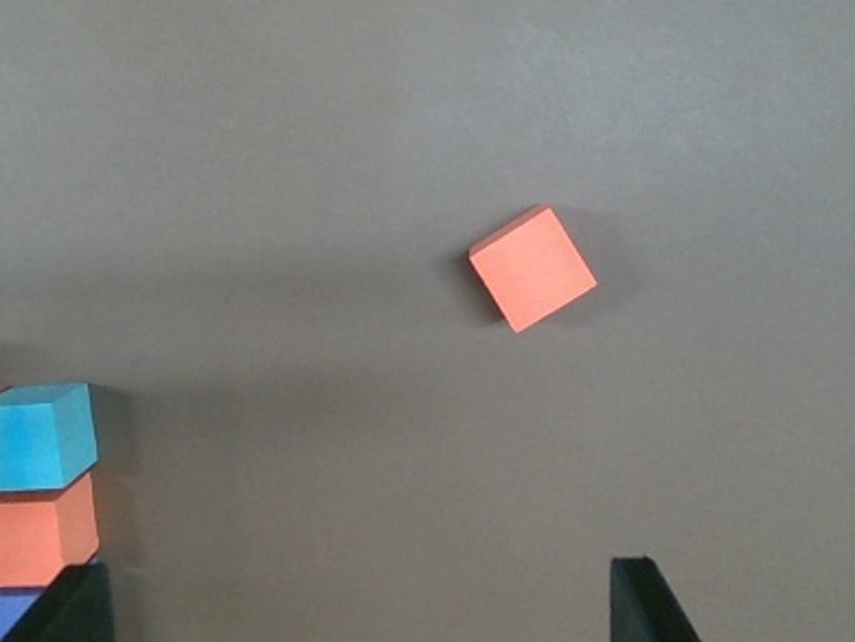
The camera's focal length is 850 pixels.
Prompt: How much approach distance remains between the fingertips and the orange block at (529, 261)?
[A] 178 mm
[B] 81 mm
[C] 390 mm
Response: [C] 390 mm

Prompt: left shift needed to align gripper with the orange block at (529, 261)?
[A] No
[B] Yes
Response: [A] No

